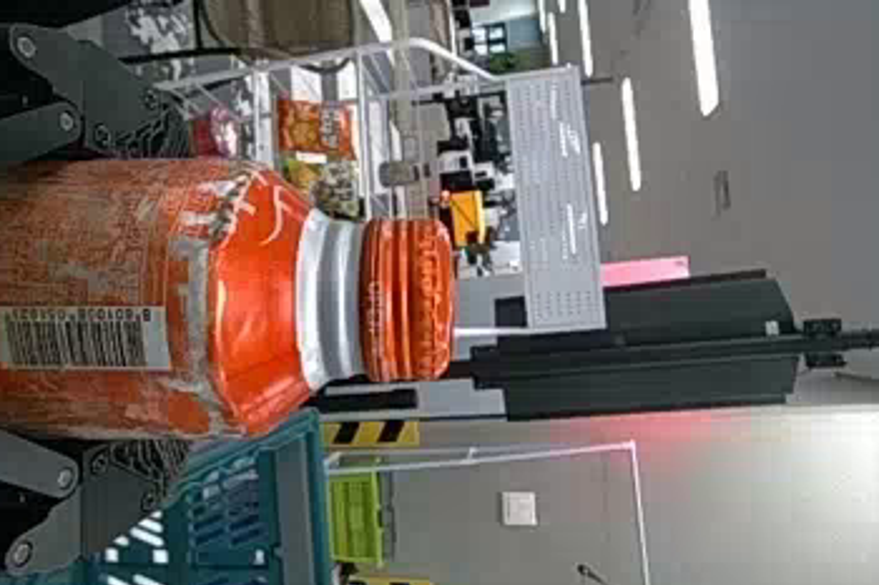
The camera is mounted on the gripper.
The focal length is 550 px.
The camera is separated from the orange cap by one hundred twenty-six millimetres.
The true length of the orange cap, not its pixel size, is thirty-seven millimetres.
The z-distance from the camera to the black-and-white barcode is one hundred thirteen millimetres.
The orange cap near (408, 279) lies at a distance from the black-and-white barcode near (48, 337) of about seventy-eight millimetres.
